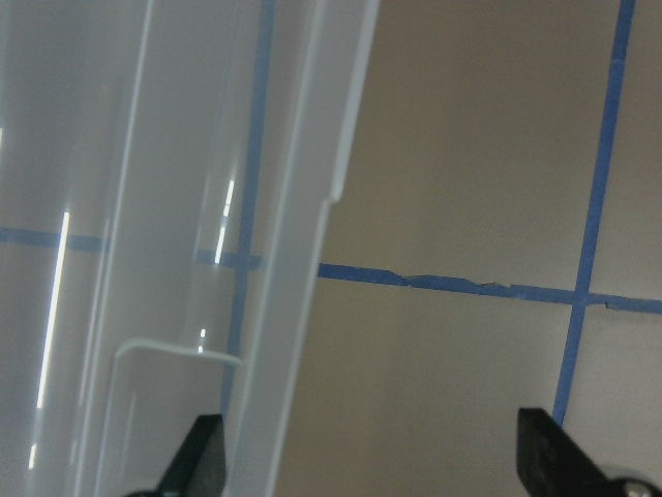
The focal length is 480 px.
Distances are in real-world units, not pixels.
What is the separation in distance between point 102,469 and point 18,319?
0.122 meters

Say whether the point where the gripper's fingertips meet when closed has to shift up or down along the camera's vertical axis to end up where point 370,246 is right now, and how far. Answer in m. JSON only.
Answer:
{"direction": "up", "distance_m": 0.059}

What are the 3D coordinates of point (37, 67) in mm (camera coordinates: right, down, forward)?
(-191, -117, 309)

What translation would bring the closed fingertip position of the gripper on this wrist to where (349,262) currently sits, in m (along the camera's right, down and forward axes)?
(-0.001, -0.048, 0.171)

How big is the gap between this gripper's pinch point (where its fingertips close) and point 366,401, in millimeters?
192

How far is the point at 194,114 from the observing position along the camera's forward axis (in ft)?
1.036

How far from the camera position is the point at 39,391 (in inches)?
13.22

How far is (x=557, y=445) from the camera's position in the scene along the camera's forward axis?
0.121 metres

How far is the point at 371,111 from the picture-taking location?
31.9 centimetres

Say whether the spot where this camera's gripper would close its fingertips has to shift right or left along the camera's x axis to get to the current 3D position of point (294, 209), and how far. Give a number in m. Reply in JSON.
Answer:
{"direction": "left", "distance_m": 0.038}

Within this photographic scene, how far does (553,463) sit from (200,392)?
0.882ft

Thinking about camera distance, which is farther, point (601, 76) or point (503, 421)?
point (503, 421)

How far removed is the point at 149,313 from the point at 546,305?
277mm

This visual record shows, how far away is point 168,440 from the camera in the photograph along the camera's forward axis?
0.343m

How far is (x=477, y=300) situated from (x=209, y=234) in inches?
7.52

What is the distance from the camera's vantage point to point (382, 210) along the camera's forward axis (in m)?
0.328

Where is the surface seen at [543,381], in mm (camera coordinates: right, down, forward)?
(152, 96, 347)

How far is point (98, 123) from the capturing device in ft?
1.032

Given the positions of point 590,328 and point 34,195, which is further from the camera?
point 590,328

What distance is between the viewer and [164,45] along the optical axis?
1.017 ft

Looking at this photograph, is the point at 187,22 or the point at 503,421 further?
the point at 503,421

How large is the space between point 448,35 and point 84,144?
9.82 inches

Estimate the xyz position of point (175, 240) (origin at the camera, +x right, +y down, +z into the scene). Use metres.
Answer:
(-0.107, -0.005, 0.326)

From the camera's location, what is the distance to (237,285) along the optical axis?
1.086ft

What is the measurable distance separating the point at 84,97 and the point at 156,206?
83mm
